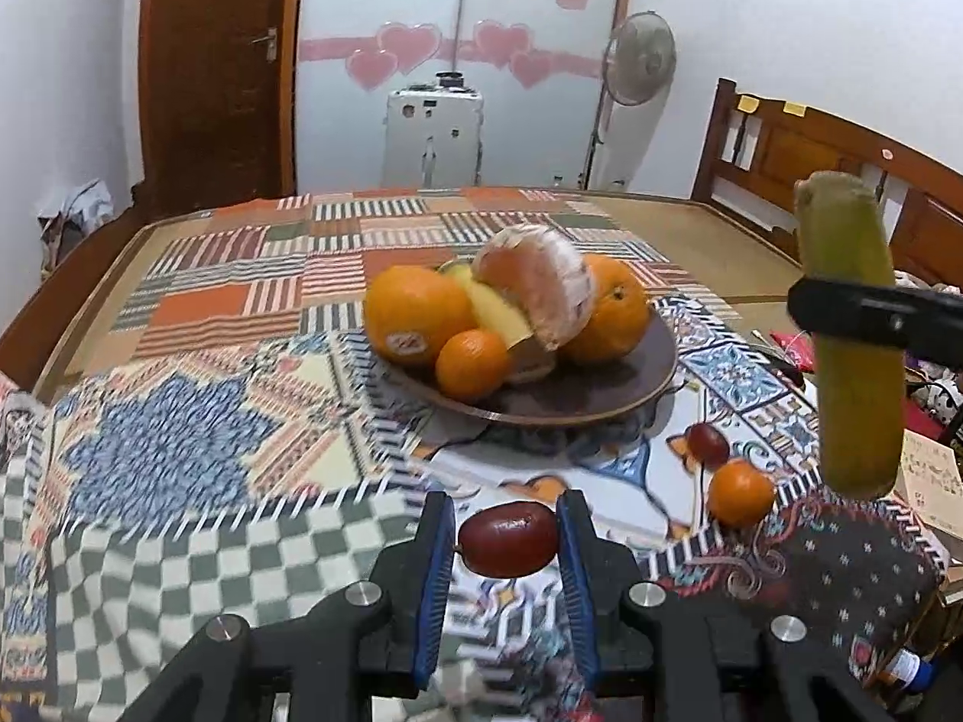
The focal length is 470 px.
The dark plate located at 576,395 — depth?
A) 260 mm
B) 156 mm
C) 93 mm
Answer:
A
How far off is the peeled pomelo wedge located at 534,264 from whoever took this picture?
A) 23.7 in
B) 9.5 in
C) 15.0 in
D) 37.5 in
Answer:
B
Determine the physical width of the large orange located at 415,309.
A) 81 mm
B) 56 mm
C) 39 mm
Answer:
B
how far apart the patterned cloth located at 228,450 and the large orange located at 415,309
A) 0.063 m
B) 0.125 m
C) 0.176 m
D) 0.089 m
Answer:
B
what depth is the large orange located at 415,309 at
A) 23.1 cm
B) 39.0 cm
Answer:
A
